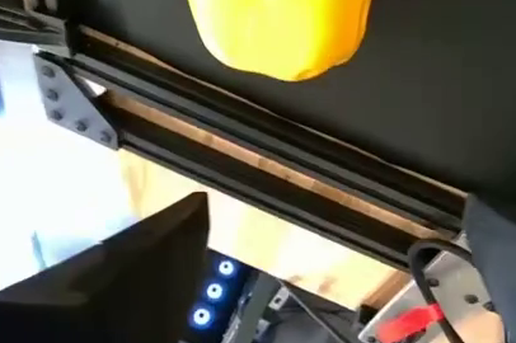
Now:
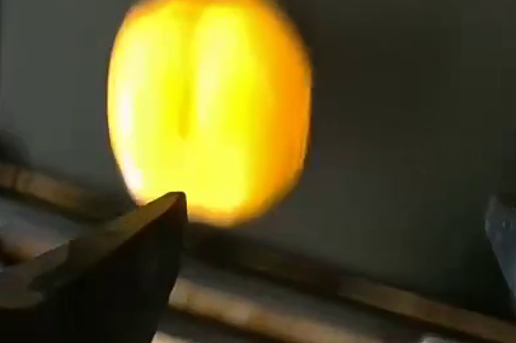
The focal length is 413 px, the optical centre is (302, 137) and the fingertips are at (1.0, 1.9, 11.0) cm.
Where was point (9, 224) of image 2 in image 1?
[114, 88]
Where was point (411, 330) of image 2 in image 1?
[450, 216]
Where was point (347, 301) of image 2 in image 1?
[395, 184]
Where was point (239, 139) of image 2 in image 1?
[305, 0]
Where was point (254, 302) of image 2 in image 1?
[315, 174]
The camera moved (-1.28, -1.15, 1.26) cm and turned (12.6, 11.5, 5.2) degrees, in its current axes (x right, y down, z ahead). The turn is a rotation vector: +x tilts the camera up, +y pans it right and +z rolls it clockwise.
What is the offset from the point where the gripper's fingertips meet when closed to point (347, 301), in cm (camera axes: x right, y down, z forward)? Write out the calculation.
Same point in image 1: (395, 184)
Lens distortion: small
Without the rotation = (395, 184) rotated by (-12.6, -11.5, -5.2) degrees = (321, 272)
Disparity in y = 272 − 301 = -29 px
Pixels from centre = 272 − 137 = 135 px
Depth = (focal length × move down − pixels from centre × move ahead) / disparity = (413 × (-1.15) − 135 × 1.26) / (-29) = (-474.95 − 170.1) / (-29) = -645.05 / (-29) = 22.2 cm
Right of the camera = (x − centre x) × depth / focal length = (347 − 302) × 22.2 / 413 = 2.4 cm
Down from the camera = (y − centre y) × depth / focal length = (301 − 137) × 22.2 / 413 = 8.8 cm
From the fingertips = (right, down, depth) − fingertips = (2.4, 8.8, 22.2) − (1.0, 1.9, 11.0) = (1.4, 6.9, 11.2) cm
Between the fingers? no
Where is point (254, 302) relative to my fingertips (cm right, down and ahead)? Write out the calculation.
Same point in image 1: (315, 174)
Lens distortion: small
Without the rotation = (315, 174) rotated by (-12.6, -11.5, -5.2) degrees = (238, 273)
Disparity in y = 273 − 302 = -29 px
Pixels from centre = 273 − 137 = 136 px
Depth = (focal length × move down − pixels from centre × move ahead) / disparity = (413 × (-1.15) − 136 × 1.26) / (-29) = (-474.95 − 171.36) / (-29) = -646.31 / (-29) = 22.3 cm
Right of the camera = (x − centre x) × depth / focal length = (254 − 302) × 22.3 / 413 = -2.6 cm
Down from the camera = (y − centre y) × depth / focal length = (302 − 137) × 22.3 / 413 = 8.9 cm
From the fingertips = (right, down, depth) − fingertips = (-2.6, 8.9, 22.3) − (1.0, 1.9, 11.0) = (-3.6, 7.0, 11.3) cm
Between the fingers? no
